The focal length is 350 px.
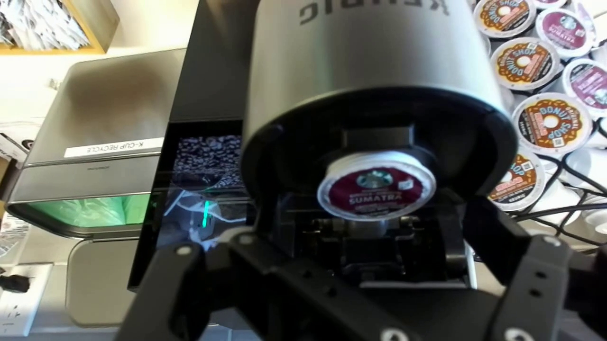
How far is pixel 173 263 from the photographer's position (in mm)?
102

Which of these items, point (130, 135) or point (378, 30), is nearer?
point (378, 30)

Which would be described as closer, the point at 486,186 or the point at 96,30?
the point at 486,186

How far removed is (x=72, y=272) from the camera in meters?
0.461

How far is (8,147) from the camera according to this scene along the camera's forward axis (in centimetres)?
63.7

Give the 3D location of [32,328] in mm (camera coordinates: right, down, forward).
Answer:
(-434, 250, 552)

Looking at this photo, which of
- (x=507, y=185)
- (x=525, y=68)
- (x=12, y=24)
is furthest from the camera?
(x=12, y=24)

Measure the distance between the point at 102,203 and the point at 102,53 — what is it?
0.633 ft

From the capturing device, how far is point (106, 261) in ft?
1.501

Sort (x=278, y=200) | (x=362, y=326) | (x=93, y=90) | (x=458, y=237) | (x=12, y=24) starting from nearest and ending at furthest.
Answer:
(x=362, y=326), (x=278, y=200), (x=458, y=237), (x=12, y=24), (x=93, y=90)

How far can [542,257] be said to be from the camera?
106 millimetres

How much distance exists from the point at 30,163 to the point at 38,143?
0.096ft

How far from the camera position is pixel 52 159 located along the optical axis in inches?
15.48

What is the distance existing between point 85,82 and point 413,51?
18.86 inches

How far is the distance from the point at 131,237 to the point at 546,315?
1.572ft

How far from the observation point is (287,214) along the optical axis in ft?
0.641

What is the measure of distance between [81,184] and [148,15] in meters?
0.213

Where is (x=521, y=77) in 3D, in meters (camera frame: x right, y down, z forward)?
(0.178, -0.077, 0.286)

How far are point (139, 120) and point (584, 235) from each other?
20.43 inches

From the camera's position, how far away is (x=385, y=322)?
73 millimetres

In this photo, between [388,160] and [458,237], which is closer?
[388,160]

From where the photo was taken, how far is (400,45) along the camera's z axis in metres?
0.118

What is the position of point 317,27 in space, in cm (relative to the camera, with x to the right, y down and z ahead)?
(0.4, -5.4, 13.0)
